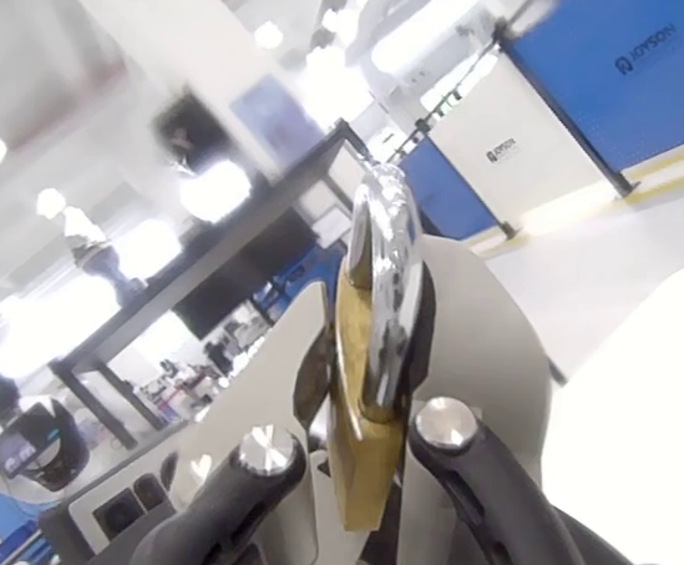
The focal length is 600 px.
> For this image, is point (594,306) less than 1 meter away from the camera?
no
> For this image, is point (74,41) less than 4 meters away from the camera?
no
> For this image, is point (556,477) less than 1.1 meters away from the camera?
yes
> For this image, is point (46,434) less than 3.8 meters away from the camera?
yes
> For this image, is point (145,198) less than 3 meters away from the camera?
no
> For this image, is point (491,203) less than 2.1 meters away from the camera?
no
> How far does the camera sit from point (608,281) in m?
The z-distance from the camera to point (608,281) is 2.49 meters.
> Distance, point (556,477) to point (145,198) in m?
A string stretched from point (556,477) to point (145,198) would measure 5.80 meters.
